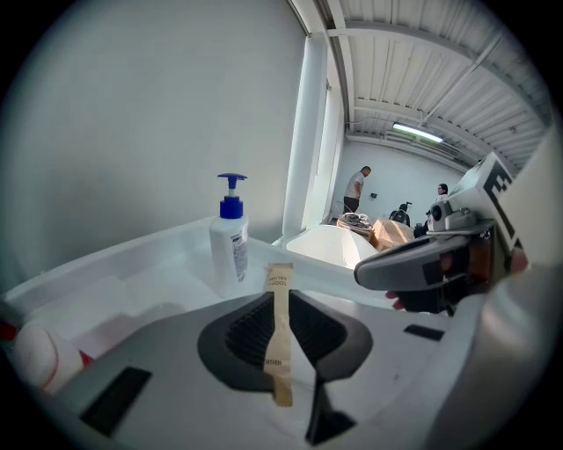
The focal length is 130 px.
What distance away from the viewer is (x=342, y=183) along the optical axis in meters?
3.29

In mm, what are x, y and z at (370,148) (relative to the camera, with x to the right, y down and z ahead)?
(2364, -2067, 2836)

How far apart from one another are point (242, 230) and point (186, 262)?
165mm

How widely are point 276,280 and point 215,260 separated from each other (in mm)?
101

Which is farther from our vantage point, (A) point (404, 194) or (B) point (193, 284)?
(A) point (404, 194)

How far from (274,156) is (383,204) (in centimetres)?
359.4

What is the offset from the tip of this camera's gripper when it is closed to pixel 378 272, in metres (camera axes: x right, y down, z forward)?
(0.075, -0.014, -0.014)

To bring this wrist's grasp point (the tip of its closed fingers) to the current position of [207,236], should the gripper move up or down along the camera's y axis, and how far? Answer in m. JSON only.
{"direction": "up", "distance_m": 0.026}

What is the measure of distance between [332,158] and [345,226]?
0.96 m

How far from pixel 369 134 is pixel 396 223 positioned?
2813mm

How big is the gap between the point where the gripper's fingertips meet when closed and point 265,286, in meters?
0.11

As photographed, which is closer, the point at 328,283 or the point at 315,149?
the point at 328,283

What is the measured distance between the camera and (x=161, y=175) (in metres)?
0.27

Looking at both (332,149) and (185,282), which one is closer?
(185,282)

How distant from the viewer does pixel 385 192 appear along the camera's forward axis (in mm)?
2933

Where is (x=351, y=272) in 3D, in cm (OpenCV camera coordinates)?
(13.2, 8.7, 22.6)

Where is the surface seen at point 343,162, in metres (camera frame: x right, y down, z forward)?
(1.648, -1.699, 3.150)

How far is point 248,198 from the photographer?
634mm

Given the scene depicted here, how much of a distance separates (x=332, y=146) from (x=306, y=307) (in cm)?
205.3

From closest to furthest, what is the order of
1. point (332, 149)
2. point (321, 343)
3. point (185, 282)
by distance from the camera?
point (321, 343) < point (185, 282) < point (332, 149)

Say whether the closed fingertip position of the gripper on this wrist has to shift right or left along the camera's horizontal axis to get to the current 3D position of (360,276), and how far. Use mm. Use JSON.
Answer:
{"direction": "right", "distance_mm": 68}

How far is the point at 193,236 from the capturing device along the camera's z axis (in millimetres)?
275

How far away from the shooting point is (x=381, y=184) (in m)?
2.94

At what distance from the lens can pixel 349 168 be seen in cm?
313.7

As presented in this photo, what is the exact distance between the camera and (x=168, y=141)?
25.3 cm

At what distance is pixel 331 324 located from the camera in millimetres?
61

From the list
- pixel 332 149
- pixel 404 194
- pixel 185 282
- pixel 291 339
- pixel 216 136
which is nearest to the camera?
pixel 291 339
